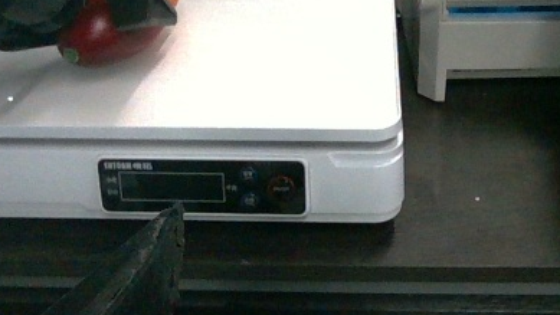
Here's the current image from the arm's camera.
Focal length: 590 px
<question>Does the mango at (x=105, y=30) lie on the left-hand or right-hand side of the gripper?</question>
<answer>Left</answer>
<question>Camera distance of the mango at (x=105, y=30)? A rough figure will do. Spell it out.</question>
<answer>Thirty-eight centimetres</answer>
